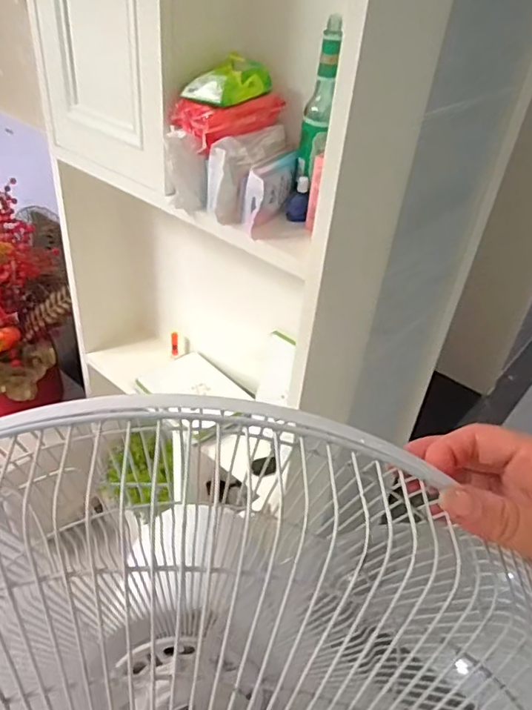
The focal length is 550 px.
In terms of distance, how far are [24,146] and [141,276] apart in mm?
527

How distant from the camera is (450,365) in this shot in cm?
214.0

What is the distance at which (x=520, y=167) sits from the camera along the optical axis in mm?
1833

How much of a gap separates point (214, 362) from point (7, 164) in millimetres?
772

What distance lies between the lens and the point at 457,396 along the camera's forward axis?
7.044ft

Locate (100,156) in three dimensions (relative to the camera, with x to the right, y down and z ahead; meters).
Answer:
(-0.261, -0.313, 0.860)

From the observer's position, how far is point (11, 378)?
114.2 cm

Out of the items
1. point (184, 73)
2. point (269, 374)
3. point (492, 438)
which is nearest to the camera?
point (492, 438)

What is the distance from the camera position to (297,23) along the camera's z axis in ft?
2.37

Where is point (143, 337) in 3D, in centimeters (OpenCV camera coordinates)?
(-27.6, -3.9, 122.7)

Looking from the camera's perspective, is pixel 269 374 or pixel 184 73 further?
pixel 269 374

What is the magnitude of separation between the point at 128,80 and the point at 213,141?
16.9 cm

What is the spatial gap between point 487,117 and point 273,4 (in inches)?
15.76

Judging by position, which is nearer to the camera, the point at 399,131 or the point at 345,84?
the point at 345,84

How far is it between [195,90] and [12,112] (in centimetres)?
87.7

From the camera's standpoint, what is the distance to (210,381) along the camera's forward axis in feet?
3.62

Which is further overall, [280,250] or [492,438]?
[280,250]

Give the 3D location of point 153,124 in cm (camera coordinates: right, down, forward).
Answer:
(-15.1, -31.0, 73.6)

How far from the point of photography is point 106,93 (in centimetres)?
79.6

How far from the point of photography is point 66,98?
0.85 metres

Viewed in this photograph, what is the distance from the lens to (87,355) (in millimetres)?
1190

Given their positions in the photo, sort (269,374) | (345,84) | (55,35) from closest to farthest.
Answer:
(345,84) < (55,35) < (269,374)

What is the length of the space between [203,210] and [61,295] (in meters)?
0.58
